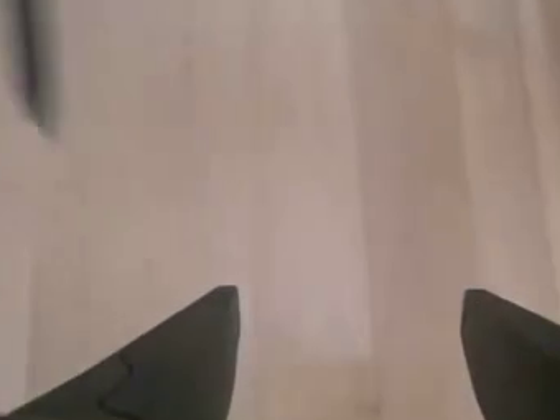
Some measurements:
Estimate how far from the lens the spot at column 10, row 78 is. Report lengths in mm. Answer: ~255 millimeters
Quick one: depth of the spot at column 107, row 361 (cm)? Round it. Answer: ~7 centimeters
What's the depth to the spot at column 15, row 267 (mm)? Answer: ~228 millimeters
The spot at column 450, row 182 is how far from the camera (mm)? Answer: ~236 millimeters
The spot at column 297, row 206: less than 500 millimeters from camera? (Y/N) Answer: Y
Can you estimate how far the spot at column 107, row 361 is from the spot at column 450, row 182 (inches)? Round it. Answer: ~8 inches
